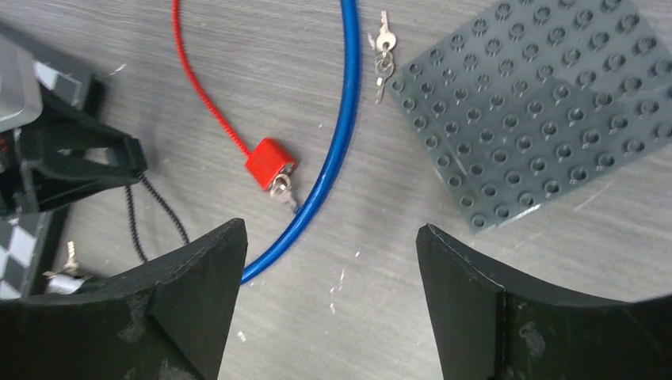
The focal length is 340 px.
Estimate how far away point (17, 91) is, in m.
0.182
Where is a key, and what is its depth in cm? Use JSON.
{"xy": [386, 41], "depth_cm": 25.9}
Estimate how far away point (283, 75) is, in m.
0.291
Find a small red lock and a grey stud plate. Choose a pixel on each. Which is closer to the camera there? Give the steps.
Small red lock: at (269, 162), depth ≈ 27.5 cm
Grey stud plate: at (609, 58), depth ≈ 19.7 cm
Depths: 19.7 < 27.5
Answer: grey stud plate
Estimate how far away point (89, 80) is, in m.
0.336
